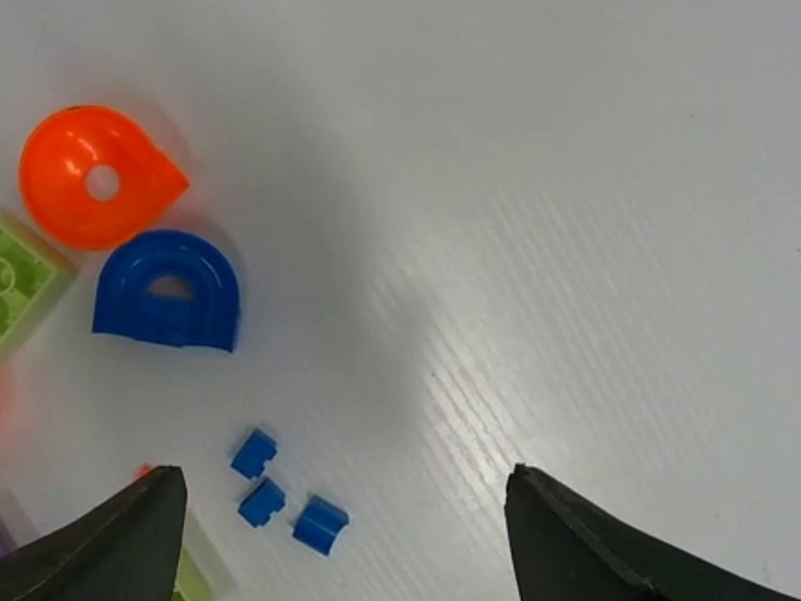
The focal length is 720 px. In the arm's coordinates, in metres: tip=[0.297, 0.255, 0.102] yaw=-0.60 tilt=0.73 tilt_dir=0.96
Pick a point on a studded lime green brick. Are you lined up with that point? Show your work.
Studded lime green brick: pixel (2, 277)
Where the gripper would land if lowered vertically: (342, 395)
Gap right in the image ≈ -0.116 m
Gap up in the image ≈ 0.044 m
Image right, in the arm's axes = (cos(yaw), sin(yaw)) = (cos(-0.60), sin(-0.60)) = (0.825, -0.565)
Image up, in the arm's axes = (-sin(yaw), cos(yaw)) = (0.565, 0.825)
Move = gap right × image right + gap up × image up = -0.116 × (0.825, -0.565) + 0.044 × (0.565, 0.825) = (-0.071, 0.102) m
New position = tip + move = (0.297, 0.255) + (-0.071, 0.102) = (0.226, 0.357) m
Length of the move = √((-0.071)² + 0.102²) = 0.124 m
Lined up (within 0.02 m)? 0.124 ≥ 0.02, so no
